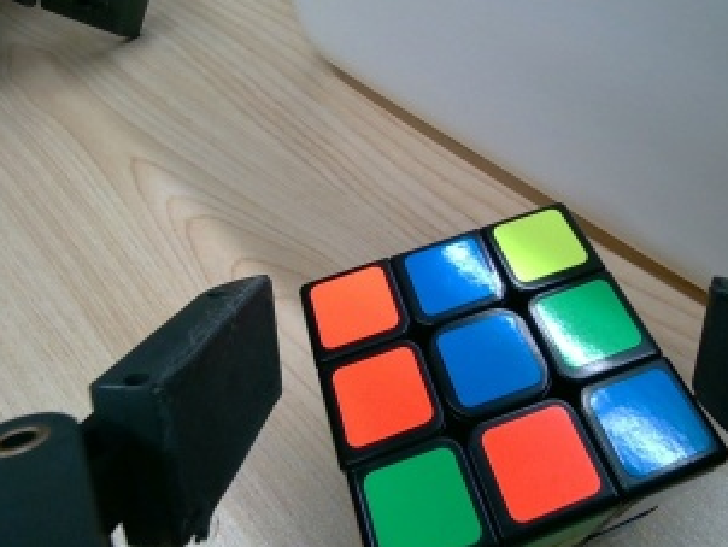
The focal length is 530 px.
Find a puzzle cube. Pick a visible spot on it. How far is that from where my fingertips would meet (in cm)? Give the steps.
Where the fingertips would meet: pixel (486, 317), depth ≈ 11.2 cm
Puzzle cube: pixel (502, 396), depth ≈ 8.5 cm
Ahead = object depth - fingertip depth = 8.5 - 11.2 = -2.7 cm
Right of the fingertips ≈ 0.1 cm
Down from the fingertips ≈ 1.1 cm
Total distance = √(ahead² + right² + down²) = √((-2.7)² + 0.1² + 1.1²) = 2.9 cm
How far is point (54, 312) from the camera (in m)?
0.17
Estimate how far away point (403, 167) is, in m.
0.20
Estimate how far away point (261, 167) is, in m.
0.20
